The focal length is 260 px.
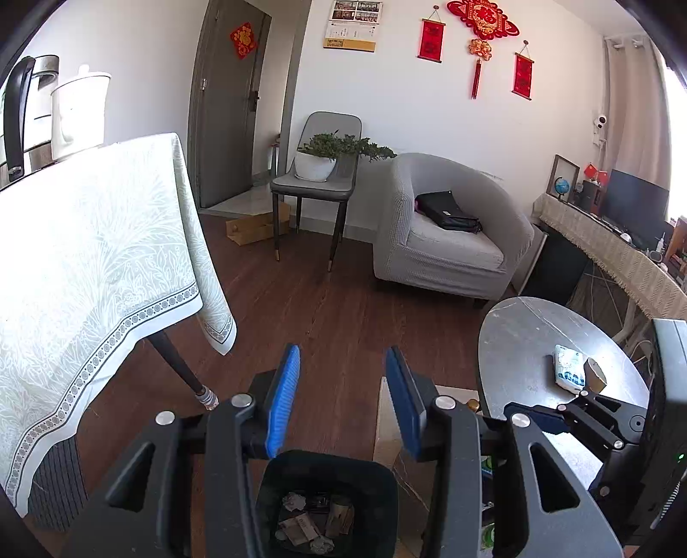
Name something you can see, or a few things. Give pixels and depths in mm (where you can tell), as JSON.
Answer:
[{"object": "potted plant", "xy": [326, 159], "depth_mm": 1212}, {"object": "bin", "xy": [378, 485], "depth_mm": 384}, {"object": "round table", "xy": [528, 339], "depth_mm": 322}, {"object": "pale green cloth", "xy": [86, 257]}, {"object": "cardboard box", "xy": [253, 227], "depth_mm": 1684}, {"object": "armchair", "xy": [447, 240], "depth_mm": 1056}]

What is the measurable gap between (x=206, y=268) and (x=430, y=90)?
1566mm

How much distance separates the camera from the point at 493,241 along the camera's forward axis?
1153 mm

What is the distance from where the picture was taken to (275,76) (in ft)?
6.47

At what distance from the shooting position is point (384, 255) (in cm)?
114.6

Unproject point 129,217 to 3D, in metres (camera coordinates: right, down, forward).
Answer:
(-0.270, -0.086, 0.248)

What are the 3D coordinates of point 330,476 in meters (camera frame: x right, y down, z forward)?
(-0.022, 0.393, 0.434)

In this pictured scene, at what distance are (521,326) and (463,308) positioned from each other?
3.273 ft

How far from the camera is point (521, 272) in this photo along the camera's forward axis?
148.7 centimetres

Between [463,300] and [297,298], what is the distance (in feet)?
2.90

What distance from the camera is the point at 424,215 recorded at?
4.294ft

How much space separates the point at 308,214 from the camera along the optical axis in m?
1.75

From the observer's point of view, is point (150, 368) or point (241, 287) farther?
point (241, 287)

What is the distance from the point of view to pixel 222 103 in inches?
66.47

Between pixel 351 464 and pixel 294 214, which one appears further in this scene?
pixel 294 214

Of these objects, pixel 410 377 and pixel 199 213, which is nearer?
pixel 410 377

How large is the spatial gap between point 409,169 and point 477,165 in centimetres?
60.0

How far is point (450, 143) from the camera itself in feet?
4.41
